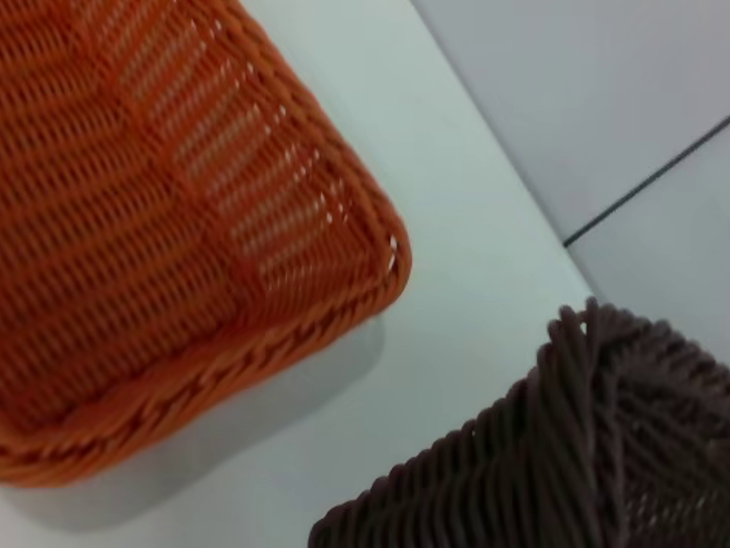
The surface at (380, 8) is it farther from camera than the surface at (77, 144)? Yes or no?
Yes
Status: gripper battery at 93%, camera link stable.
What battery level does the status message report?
The gripper battery is at 93%.
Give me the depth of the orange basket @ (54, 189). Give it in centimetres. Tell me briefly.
Its depth is about 41.0cm.
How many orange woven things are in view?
Just one.
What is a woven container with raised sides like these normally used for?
It is normally used for holding or carrying small items.
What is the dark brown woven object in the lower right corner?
It looks like part of a dark brown woven basket.
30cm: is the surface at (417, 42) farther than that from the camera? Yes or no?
Yes
